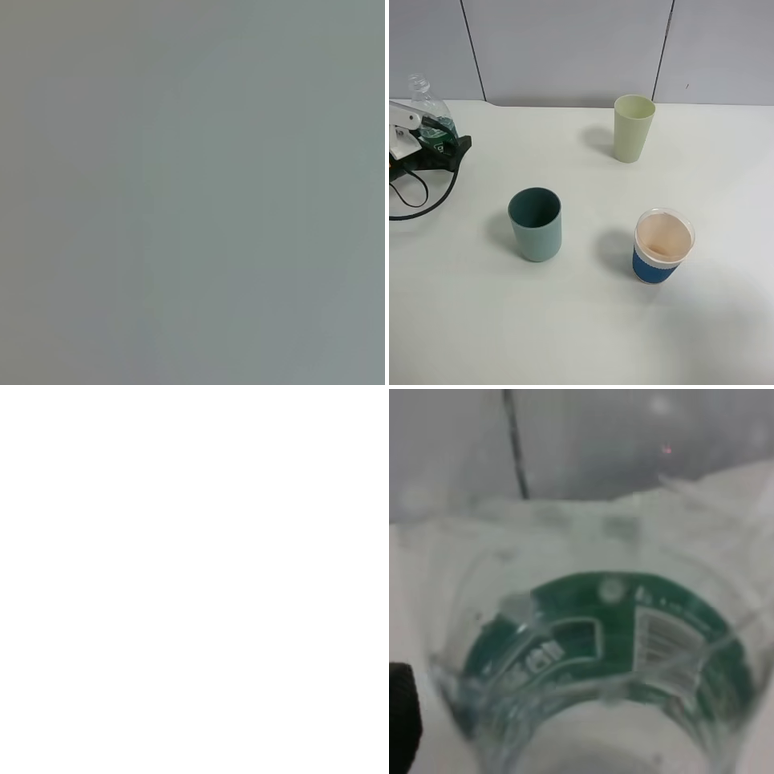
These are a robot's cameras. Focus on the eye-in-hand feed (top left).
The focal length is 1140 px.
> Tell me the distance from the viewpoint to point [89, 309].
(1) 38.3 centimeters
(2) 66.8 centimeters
1
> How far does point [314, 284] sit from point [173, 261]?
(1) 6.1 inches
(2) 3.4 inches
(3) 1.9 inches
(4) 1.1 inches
3
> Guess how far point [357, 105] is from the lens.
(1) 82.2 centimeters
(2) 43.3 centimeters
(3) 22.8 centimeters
2
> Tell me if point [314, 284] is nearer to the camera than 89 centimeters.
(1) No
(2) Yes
2
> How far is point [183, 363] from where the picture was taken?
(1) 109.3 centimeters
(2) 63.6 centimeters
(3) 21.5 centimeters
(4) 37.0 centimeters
4
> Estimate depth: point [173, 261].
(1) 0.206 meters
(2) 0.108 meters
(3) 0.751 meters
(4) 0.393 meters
4
